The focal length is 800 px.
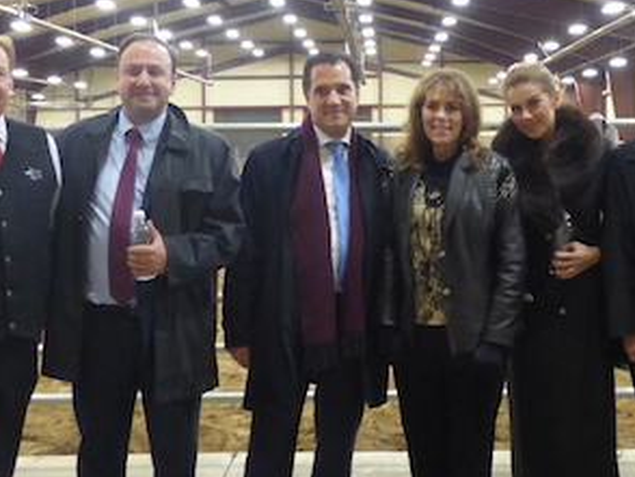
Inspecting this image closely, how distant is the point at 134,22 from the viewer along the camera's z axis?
24.5 m

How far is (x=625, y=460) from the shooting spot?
11.2 feet

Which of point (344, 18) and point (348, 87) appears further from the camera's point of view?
point (344, 18)

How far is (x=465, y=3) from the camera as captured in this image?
69.1ft

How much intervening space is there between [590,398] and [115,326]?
1426 millimetres

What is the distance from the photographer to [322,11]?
28047 mm

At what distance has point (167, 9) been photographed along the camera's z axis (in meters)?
25.4

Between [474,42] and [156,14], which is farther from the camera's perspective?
[474,42]

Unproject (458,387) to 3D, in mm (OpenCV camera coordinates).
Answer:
(417, 431, 2340)

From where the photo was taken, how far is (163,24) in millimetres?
26143

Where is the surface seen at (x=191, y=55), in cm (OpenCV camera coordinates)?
(-480, -711, 3082)

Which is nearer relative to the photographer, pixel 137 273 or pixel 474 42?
pixel 137 273

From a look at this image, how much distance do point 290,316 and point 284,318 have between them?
0.02m

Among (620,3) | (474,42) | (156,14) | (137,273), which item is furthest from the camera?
(474,42)

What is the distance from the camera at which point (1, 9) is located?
17.2 meters

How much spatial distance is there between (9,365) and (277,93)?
3022 cm

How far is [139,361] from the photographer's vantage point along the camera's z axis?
2.42 m

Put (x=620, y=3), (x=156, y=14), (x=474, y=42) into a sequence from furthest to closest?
(x=474, y=42)
(x=156, y=14)
(x=620, y=3)

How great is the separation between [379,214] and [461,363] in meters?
0.50

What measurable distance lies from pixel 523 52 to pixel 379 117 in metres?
6.41

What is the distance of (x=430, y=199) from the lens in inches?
91.7

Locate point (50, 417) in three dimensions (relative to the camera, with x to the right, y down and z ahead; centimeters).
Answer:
(-147, 99, 469)

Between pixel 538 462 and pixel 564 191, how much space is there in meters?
0.84
